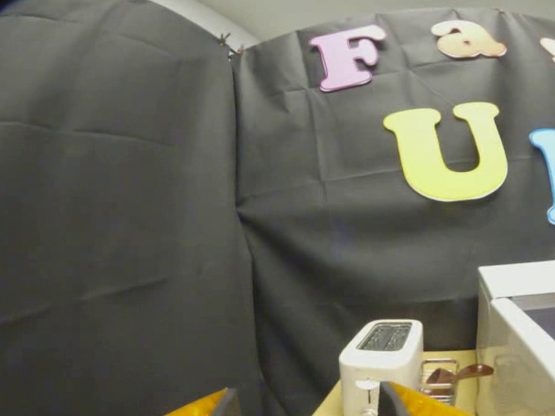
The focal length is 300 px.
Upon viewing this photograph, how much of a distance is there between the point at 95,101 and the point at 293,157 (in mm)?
630

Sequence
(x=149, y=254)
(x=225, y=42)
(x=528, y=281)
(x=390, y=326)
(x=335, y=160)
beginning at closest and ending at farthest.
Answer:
(x=528, y=281), (x=390, y=326), (x=149, y=254), (x=335, y=160), (x=225, y=42)

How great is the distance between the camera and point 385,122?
82.6 centimetres

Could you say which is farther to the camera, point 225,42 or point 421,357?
point 225,42

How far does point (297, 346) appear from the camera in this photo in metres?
0.90

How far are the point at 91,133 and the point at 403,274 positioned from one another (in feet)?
2.99

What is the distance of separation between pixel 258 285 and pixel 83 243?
1.981 ft

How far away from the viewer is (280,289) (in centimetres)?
91.5

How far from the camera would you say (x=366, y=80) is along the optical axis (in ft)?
2.95

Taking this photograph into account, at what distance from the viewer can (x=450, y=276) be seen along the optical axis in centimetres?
68.4

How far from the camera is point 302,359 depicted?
887 mm

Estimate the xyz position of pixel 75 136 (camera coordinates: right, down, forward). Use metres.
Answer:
(-0.457, -0.209, 0.533)

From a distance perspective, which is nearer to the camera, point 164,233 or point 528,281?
point 528,281

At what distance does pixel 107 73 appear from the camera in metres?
0.62

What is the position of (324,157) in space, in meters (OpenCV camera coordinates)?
(0.142, -0.182, 0.897)

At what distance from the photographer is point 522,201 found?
609 millimetres

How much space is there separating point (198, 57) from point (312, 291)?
3.462 ft

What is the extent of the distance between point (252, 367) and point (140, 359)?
0.41 meters

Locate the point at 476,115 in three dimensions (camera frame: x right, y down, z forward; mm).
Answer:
(578, -351, 694)

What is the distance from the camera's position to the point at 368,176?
2.709 ft

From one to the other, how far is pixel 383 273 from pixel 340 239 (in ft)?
0.56

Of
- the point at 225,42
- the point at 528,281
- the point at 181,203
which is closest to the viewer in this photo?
the point at 528,281

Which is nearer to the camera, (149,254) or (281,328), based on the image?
(149,254)
